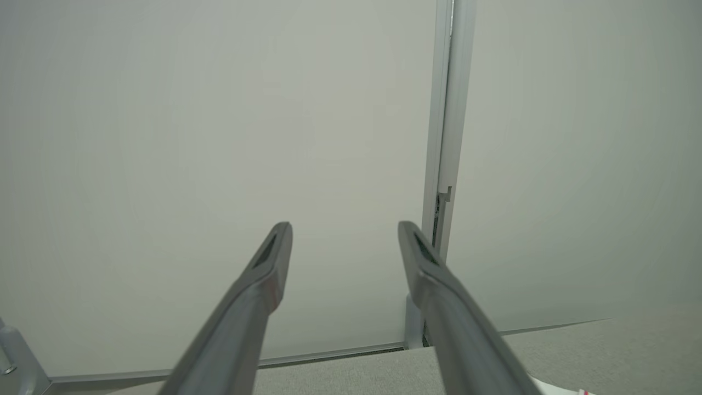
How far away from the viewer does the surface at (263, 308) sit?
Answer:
Close to 7.7 cm.
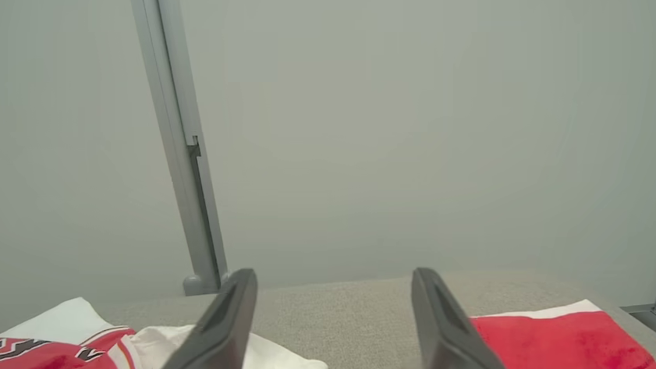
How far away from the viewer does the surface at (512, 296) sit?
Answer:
Close to 38.0 cm.
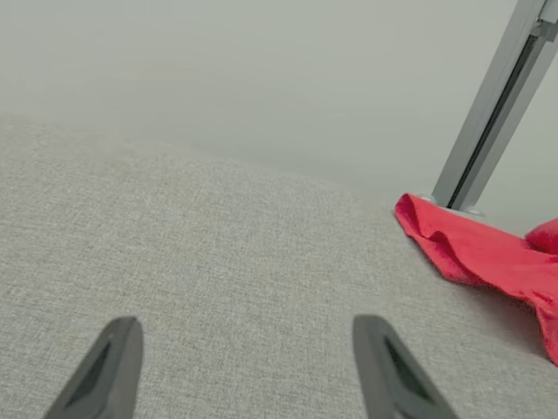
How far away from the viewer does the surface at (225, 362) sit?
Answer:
Close to 22.3 cm.
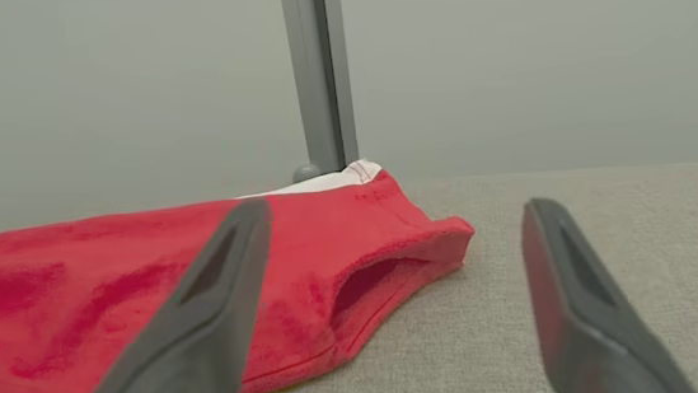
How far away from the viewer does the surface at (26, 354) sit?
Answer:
Close to 27.7 cm.
